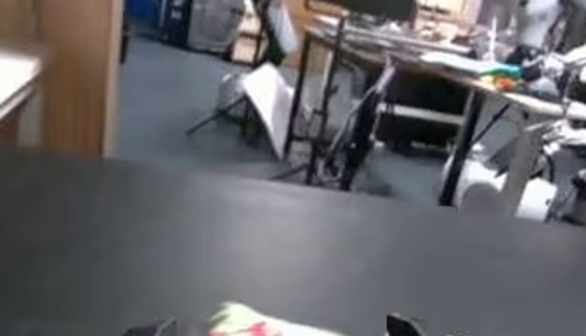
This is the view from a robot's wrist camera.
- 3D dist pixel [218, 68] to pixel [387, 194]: 3.04 metres
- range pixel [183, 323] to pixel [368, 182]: 2.96 metres
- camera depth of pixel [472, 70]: 1.95 metres
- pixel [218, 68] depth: 5.66 metres
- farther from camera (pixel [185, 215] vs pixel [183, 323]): pixel [185, 215]
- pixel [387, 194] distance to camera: 3.14 metres
